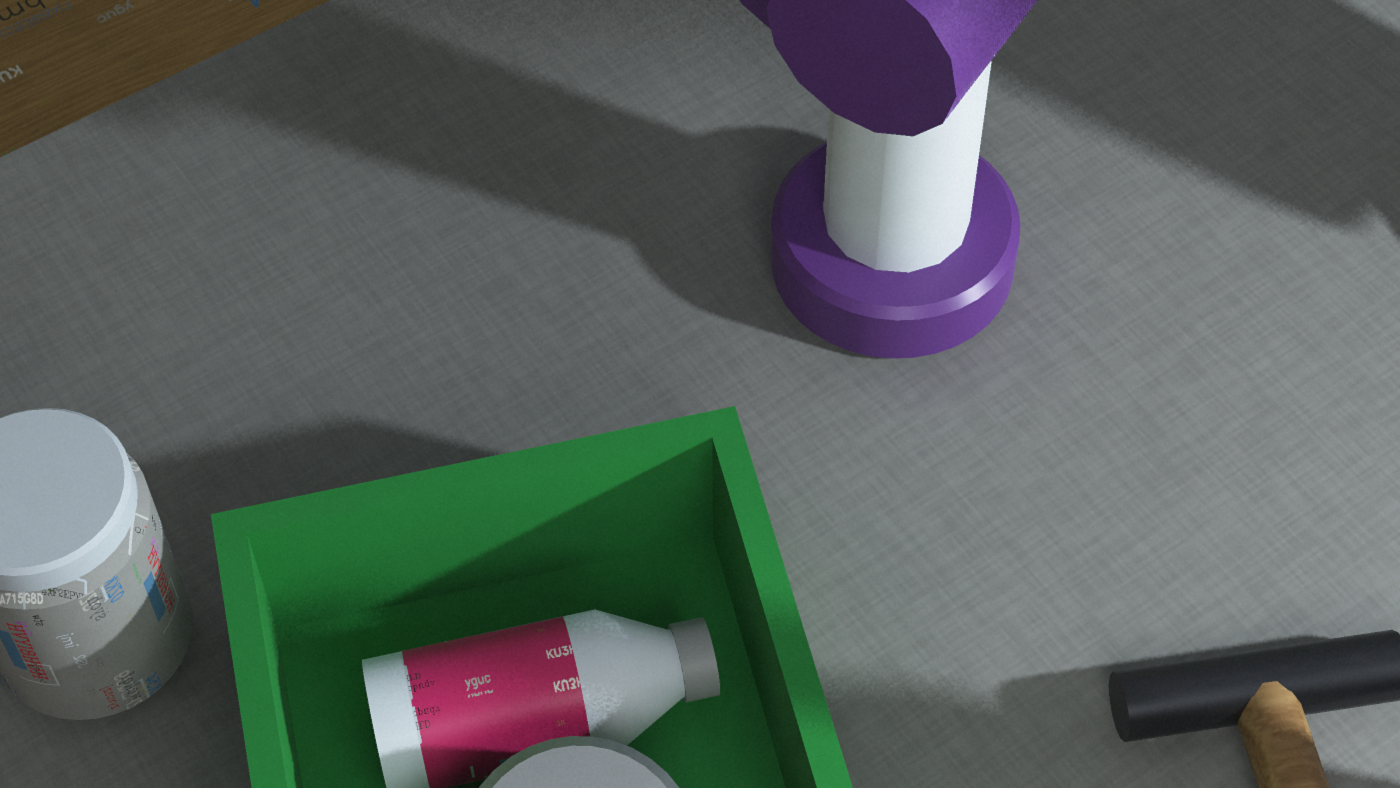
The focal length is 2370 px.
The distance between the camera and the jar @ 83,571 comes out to 32.8 inches.
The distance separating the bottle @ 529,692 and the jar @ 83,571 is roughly 6.4 inches.
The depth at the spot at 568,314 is 40.2 inches.
